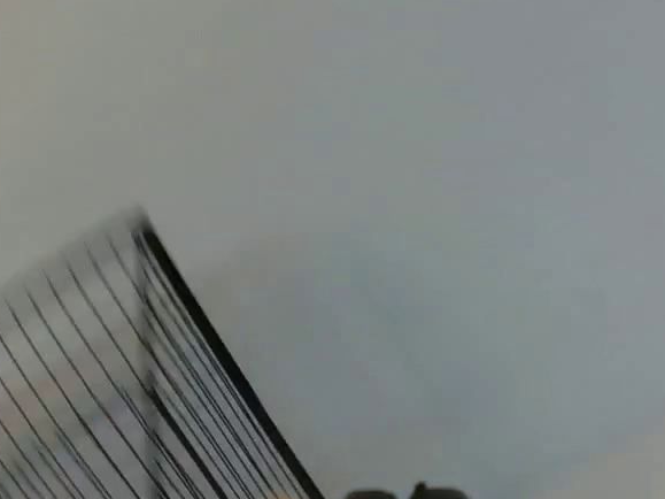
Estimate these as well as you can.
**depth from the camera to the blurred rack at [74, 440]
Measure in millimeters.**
555 millimeters

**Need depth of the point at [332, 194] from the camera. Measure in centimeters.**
52.9 centimeters

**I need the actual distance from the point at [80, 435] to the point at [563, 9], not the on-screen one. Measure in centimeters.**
32.9 centimeters

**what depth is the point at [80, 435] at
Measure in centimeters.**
55.4 centimeters

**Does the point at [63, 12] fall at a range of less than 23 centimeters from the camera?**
no

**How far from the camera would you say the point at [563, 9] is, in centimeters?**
50.8 centimeters

